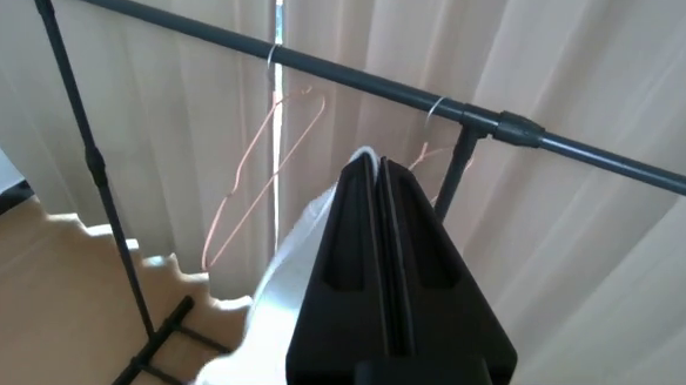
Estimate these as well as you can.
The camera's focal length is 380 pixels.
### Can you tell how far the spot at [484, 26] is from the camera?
23.4in.

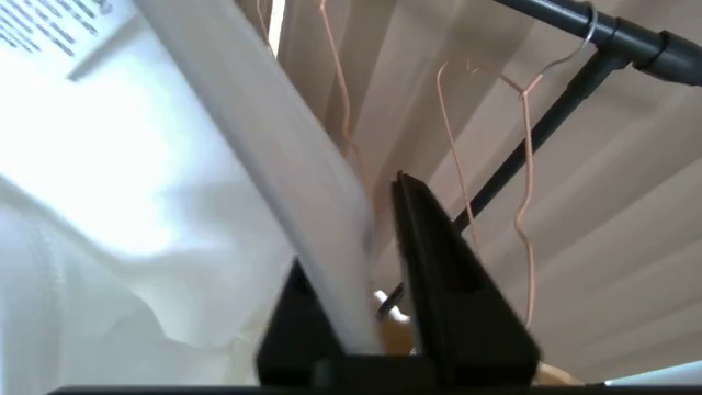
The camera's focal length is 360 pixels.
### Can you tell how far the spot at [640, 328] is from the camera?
41.4in.

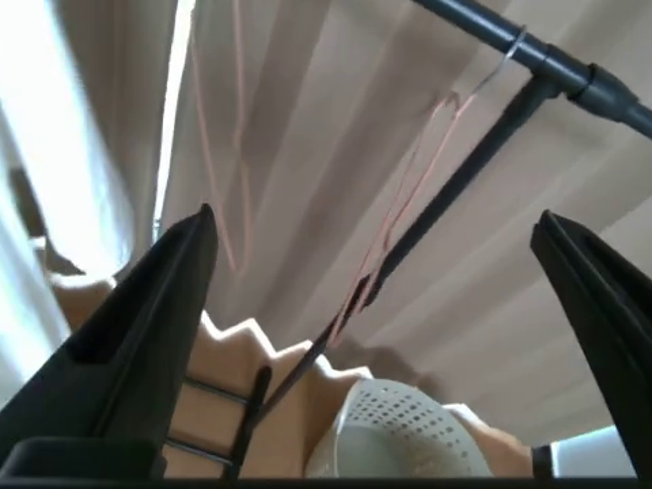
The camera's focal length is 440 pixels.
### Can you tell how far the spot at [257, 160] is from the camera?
34.1in.

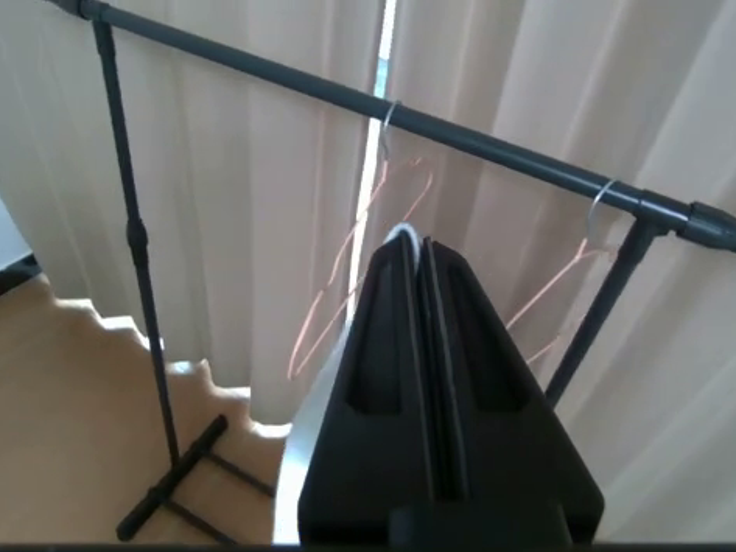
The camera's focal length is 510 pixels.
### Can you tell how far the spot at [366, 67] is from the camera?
30.3in.

